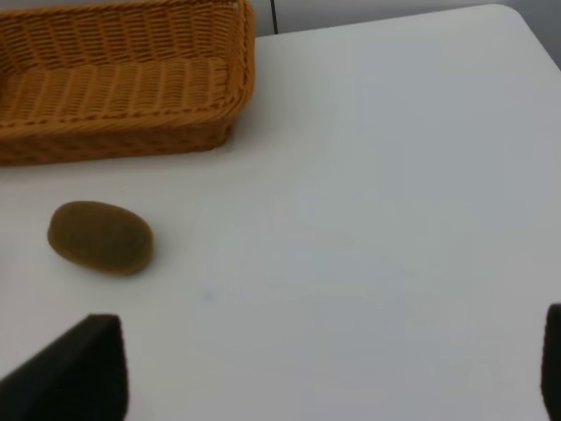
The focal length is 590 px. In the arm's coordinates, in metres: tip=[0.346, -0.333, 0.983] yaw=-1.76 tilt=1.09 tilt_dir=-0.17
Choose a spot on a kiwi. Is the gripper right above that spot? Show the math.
Kiwi: at (99, 236)
Spot straight below the gripper: below the image
Error right in the image ~ -0.169 m
Error up in the image ~ 0.199 m
Image right, in the arm's axes = (cos(yaw), sin(yaw)) = (cos(-1.76), sin(-1.76)) = (-0.188, -0.982)
Image up, in the arm's axes = (-sin(yaw), cos(yaw)) = (0.982, -0.188)
Move = error right * image right + error up * image up = -0.169 * (-0.188, -0.982) + 0.199 * (0.982, -0.188) = (0.227, 0.129) m
New position = tip + move = (0.346, -0.333) + (0.227, 0.129) = (0.573, -0.204) m
Distance to move = sqrt(0.227**2 + 0.129**2) = 0.261 m
Lined up (within 0.02 m)? 0.261 >= 0.02, so no
